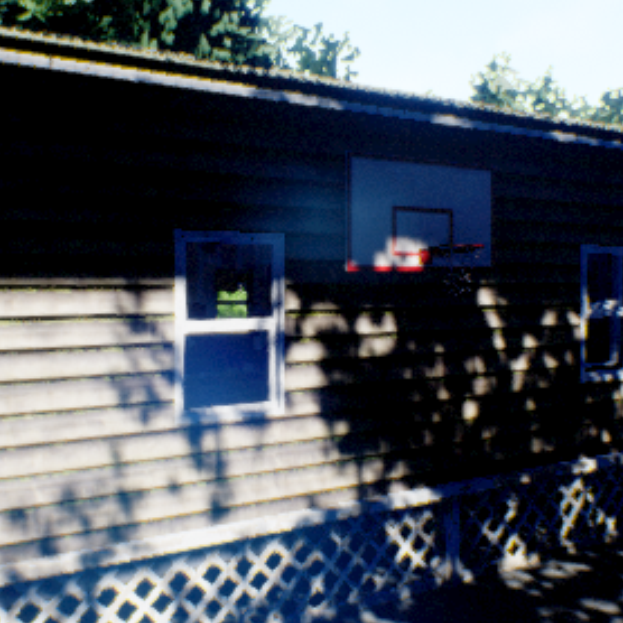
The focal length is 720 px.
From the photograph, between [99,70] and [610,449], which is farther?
[610,449]

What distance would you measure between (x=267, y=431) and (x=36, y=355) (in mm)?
2103

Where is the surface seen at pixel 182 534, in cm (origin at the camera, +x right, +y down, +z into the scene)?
(-106, 181, 583)

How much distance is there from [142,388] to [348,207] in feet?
7.69

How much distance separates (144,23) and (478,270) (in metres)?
23.2

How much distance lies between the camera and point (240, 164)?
20.0 feet

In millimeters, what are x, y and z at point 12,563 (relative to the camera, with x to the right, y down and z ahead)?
(-2195, 1838, 5162)

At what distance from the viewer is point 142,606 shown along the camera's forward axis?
5809 millimetres

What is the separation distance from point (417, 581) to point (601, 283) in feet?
20.7

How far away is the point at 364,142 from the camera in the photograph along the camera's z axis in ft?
22.3

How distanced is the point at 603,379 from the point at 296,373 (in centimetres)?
426

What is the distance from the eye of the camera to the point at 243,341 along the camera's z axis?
17342 mm

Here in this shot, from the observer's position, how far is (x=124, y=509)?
18.4 ft

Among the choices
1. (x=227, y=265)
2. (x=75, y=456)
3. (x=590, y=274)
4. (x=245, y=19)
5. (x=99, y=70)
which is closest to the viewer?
(x=99, y=70)

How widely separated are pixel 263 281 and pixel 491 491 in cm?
1051

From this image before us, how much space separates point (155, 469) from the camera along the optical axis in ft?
18.9

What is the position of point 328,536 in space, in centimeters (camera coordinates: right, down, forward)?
(14, 210, 678)

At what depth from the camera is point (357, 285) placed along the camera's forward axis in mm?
6794

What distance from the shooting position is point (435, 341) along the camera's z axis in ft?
24.1

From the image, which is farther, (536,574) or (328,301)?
(536,574)

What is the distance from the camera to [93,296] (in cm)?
544

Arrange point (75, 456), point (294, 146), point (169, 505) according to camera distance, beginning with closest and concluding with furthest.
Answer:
point (75, 456), point (169, 505), point (294, 146)

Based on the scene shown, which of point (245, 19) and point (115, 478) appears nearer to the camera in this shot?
point (115, 478)
